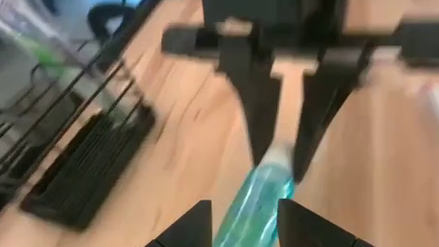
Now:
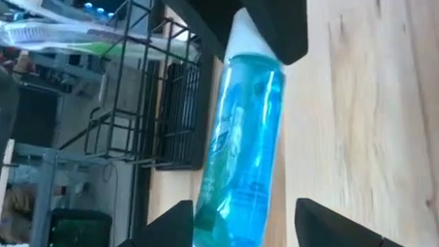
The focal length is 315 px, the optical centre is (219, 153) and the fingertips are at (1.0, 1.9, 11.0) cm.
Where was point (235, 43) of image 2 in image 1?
[275, 156]
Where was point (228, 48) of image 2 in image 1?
[267, 155]
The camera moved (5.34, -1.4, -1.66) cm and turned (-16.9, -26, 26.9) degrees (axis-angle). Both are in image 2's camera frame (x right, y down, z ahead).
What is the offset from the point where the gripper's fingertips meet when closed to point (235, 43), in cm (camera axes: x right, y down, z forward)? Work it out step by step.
In image 1: (275, 156)
Lens distortion: small
Corrected for the turn = (275, 156) rotated by (16.9, 26, -26.9) degrees = (420, -21)
Shift in x = 420 - 235 = 185 px
Pixels from centre = 420 - 219 = 201 px
Depth = (focal length × move right - pixels from centre × move ahead) / shift = (315 × 5.34 - 201 × (-1.66)) / 185 = (1682.1 - (-333.66)) / 185 = 2015.76 / 185 = 10.9 cm
Right of the camera = (x - centre x) × depth / focal length = (235 - 219) × 10.9 / 315 = 0.6 cm
Down from the camera = (y - centre y) × depth / focal length = (43 - 153) × 10.9 / 315 = -3.8 cm
From the fingertips = (right, down, depth) - fingertips = (0.6, -3.8, 10.9) - (1.0, 1.9, 11.0) = (-0.4, -5.7, -0.1) cm
Between the fingers? no
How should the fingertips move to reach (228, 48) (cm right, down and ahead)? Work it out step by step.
In image 1: (267, 155)
Lens distortion: small
Corrected for the turn = (267, 155) rotated by (16.9, 26, -26.9) degrees = (409, -16)
Shift in x = 409 - 228 = 181 px
Pixels from centre = 409 - 219 = 190 px
Depth = (focal length × move right - pixels from centre × move ahead) / shift = (315 × 5.34 - 190 × (-1.66)) / 181 = (1682.1 - (-315.4)) / 181 = 1997.5 / 181 = 11.0 cm
Right of the camera = (x - centre x) × depth / focal length = (228 - 219) × 11.0 / 315 = 0.3 cm
Down from the camera = (y - centre y) × depth / focal length = (48 - 153) × 11.0 / 315 = -3.7 cm
From the fingertips = (right, down, depth) - fingertips = (0.3, -3.7, 11.0) - (1.0, 1.9, 11.0) = (-0.7, -5.6, 0.0) cm
Between the fingers? no
